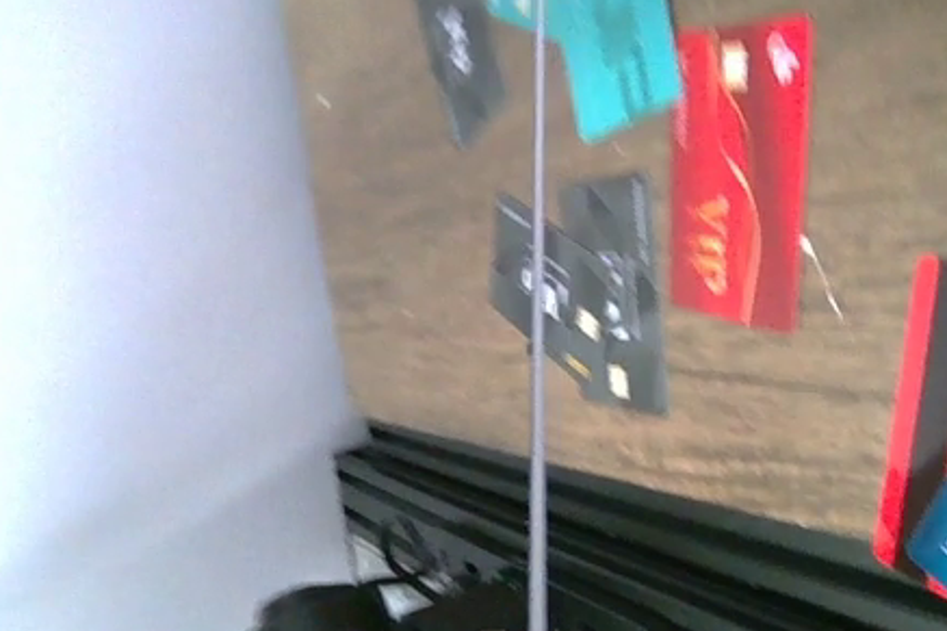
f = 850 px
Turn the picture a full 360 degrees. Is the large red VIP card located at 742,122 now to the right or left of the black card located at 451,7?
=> Right
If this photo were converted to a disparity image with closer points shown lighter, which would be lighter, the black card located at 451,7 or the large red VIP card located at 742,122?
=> The large red VIP card
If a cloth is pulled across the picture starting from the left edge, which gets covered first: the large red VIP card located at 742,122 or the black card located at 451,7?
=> The black card
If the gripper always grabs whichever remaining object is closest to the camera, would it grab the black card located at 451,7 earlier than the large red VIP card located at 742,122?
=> No
